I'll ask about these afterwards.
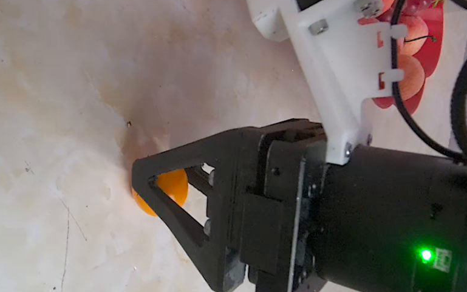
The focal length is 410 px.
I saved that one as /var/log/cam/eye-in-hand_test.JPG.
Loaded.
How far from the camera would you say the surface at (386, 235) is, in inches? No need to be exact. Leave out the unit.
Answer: 6
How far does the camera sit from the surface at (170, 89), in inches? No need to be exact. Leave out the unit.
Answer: 10
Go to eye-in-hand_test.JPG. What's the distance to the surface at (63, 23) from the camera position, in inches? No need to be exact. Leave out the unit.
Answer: 8
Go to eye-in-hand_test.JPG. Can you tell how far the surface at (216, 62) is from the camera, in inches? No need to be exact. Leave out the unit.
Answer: 11
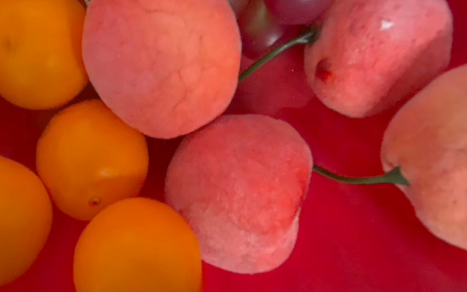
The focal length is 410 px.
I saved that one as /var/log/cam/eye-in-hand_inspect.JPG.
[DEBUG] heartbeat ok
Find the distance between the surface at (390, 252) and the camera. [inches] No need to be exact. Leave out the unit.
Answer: 5
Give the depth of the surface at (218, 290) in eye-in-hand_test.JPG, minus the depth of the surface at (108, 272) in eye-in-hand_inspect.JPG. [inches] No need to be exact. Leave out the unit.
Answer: 3
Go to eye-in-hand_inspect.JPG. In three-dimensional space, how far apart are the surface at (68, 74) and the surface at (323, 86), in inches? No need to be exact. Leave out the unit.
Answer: 3
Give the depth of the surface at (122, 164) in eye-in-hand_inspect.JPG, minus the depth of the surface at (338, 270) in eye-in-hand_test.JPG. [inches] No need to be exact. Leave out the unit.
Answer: -3
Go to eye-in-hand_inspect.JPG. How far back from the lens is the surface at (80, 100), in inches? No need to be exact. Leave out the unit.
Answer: 5
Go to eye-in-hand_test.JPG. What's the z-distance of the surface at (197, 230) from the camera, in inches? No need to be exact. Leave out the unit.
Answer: 8
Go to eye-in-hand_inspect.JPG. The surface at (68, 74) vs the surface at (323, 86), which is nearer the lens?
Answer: surface at (68, 74)
